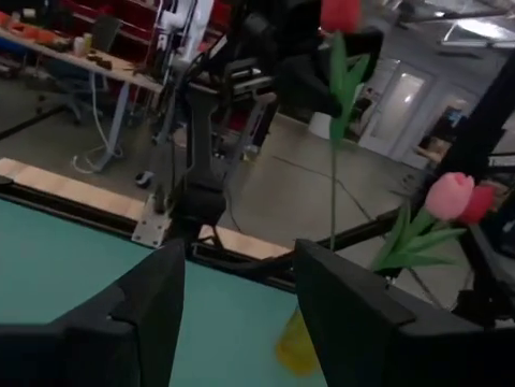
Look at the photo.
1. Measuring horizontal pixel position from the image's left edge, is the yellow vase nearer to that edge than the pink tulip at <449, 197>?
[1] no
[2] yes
2
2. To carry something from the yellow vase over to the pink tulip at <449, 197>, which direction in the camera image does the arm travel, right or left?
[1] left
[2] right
2
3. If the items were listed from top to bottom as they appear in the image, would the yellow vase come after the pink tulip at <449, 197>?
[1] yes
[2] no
1
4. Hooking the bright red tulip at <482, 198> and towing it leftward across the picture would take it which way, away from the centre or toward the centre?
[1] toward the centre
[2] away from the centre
1
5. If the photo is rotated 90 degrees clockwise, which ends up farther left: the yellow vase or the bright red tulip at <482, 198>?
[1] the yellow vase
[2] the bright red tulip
1
